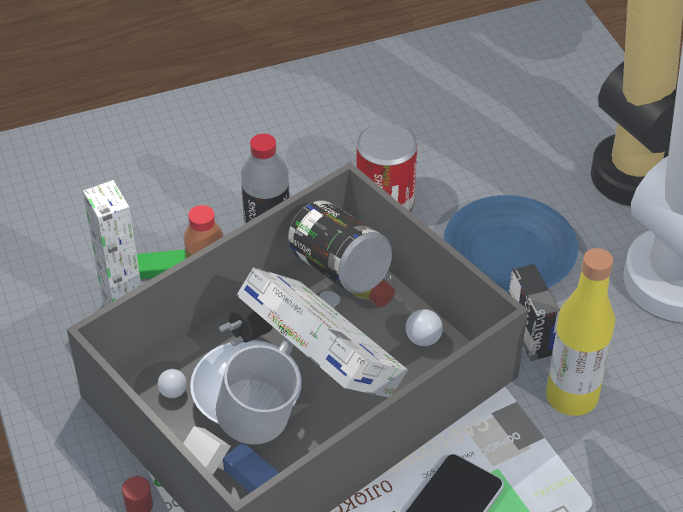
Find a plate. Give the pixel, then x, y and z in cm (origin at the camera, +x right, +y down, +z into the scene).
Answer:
(513, 238), at (21.4, -2.2, 186.7)

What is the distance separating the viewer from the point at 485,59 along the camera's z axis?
2.102 meters

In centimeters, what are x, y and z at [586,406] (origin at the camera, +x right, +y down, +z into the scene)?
(27.4, 16.9, 168.1)

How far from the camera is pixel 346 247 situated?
1.662m

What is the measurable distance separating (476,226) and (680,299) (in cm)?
27.0

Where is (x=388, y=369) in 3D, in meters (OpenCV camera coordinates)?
(0.051, 0.122, 1.607)

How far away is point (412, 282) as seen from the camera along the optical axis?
179.6cm

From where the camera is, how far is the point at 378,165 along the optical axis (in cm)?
181.2

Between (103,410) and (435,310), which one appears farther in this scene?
(435,310)

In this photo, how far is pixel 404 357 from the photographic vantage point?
174.0 centimetres

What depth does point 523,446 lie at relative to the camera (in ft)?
5.447

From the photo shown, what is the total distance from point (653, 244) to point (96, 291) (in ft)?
2.200

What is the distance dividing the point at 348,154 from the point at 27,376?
0.521 m

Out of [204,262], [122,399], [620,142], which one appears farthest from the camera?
[620,142]

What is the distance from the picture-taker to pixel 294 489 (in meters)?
1.518

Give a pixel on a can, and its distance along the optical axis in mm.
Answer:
(389, 160), 1809 mm

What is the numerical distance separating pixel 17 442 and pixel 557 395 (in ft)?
1.979

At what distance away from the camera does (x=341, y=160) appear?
1966 millimetres

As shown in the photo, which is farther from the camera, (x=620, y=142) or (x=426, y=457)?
(x=620, y=142)
